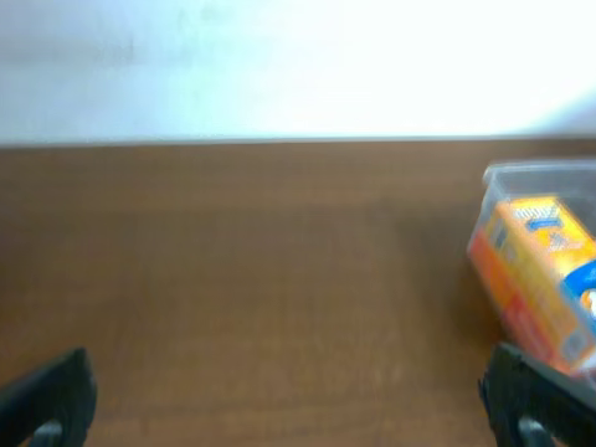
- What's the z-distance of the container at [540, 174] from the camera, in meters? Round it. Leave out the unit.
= 0.38
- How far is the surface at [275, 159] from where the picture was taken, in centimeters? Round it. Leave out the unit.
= 56
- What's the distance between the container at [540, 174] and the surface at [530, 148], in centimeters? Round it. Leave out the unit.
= 24
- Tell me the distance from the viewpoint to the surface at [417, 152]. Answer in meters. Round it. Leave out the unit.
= 0.58
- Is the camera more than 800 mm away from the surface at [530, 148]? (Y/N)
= N
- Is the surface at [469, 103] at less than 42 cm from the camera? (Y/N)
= N
